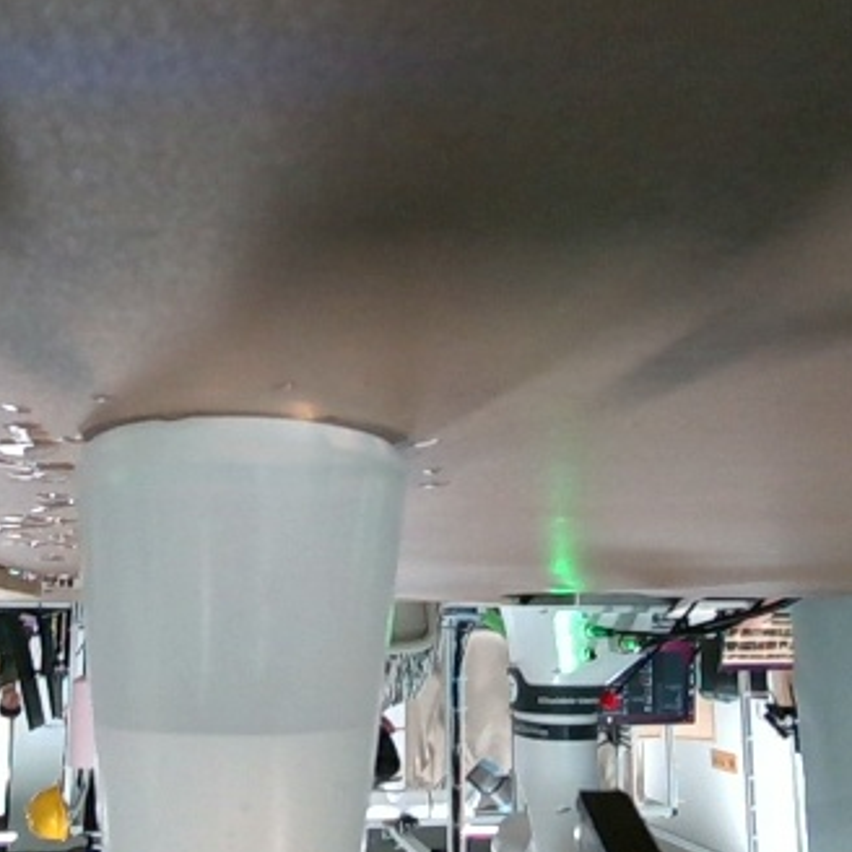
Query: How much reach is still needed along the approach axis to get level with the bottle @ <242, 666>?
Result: 2.5 centimeters.
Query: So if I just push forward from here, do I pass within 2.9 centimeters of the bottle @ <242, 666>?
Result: Yes.
